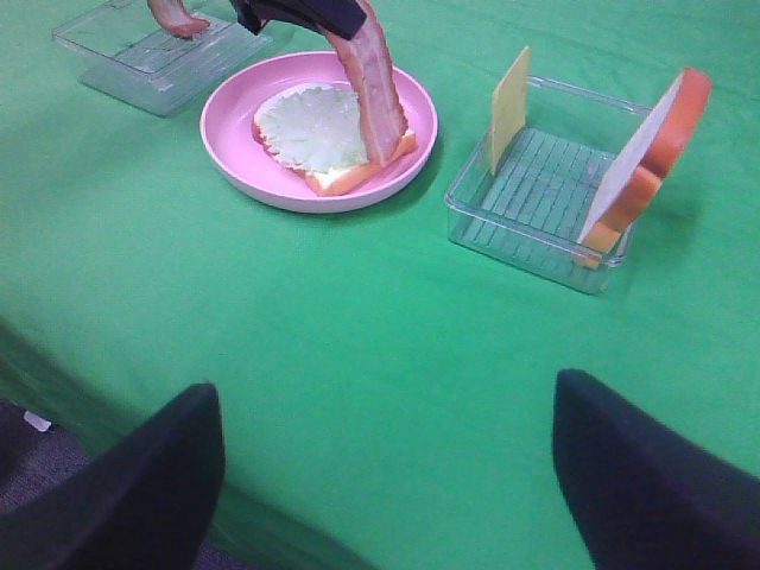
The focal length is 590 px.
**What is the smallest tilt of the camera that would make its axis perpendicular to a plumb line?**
52°.

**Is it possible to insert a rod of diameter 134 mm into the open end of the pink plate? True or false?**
True.

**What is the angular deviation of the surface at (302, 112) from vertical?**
81°.

